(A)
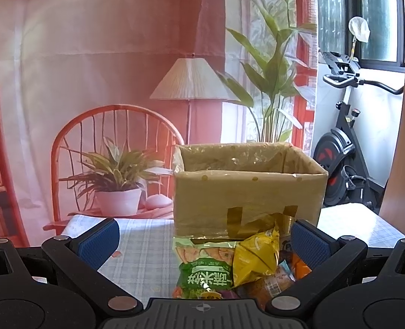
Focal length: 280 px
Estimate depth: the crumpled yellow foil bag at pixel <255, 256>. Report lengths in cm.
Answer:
I'd say 42.7 centimeters.
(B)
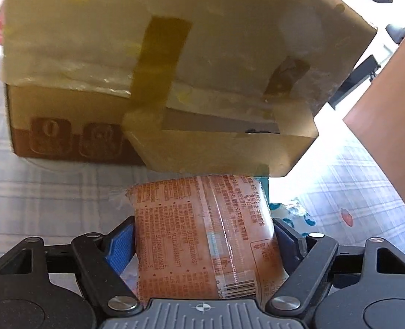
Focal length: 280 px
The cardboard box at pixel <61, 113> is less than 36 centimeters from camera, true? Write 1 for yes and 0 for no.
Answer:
1
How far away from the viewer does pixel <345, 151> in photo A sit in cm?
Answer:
Maybe 143.5 centimeters.
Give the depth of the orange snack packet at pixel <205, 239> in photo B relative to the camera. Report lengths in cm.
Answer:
Looks like 12.0 centimeters.
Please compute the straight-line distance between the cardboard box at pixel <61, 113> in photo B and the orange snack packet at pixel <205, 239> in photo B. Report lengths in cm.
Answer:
roughly 14.8 centimeters
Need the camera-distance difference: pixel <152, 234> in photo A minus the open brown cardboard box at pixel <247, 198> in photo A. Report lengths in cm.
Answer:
Roughly 17.7 centimeters farther from the camera.
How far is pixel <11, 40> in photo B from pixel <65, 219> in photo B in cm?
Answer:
About 14.2 centimeters.
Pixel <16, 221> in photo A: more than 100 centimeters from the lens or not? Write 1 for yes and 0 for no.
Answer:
0
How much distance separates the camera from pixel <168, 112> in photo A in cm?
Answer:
Its depth is about 76.6 centimeters.
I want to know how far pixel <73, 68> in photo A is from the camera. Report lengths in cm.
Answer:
The depth is 62.8 centimeters.
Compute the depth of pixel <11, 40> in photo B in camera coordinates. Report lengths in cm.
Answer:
13.3 centimeters or so.
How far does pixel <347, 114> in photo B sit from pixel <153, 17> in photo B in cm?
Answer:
Just about 61.9 centimeters.
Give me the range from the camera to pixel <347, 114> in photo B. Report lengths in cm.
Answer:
Close to 62.6 centimeters.
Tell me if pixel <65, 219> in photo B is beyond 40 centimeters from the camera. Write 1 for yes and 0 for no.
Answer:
0
